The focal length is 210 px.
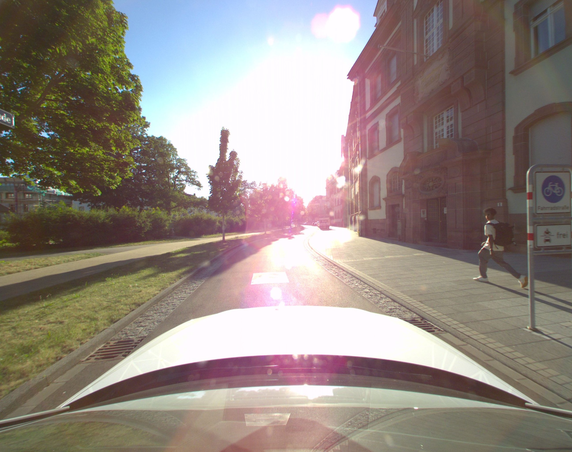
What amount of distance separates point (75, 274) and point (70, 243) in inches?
389

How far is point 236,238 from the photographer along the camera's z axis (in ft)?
66.0

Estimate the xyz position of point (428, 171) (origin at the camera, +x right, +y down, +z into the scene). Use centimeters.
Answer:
(710, -268, 1100)

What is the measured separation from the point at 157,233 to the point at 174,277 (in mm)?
14728

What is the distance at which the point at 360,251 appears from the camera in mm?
10108

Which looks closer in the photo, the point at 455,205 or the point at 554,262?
the point at 554,262

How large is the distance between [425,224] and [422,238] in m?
0.85

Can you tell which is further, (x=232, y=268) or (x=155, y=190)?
(x=155, y=190)

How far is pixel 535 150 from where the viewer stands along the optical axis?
25.2 feet

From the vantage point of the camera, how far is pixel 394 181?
51.8 ft

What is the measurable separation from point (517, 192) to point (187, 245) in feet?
55.0

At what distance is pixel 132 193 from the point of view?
40.8m

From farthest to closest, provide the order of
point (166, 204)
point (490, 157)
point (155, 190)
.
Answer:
point (166, 204), point (155, 190), point (490, 157)

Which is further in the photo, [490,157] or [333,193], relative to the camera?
[333,193]

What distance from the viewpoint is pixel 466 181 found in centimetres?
933

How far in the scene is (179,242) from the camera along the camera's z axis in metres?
16.8

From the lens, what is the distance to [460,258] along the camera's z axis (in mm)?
7548

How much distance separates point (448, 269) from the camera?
6118 millimetres

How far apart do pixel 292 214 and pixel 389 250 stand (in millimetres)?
38704

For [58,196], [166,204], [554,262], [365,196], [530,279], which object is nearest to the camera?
[530,279]

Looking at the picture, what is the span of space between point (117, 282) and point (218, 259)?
4.14m

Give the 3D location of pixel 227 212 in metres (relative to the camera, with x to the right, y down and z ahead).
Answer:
(-5.01, -0.99, 17.25)

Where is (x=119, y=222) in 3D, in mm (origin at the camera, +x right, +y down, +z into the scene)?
(-12438, -188, 15609)
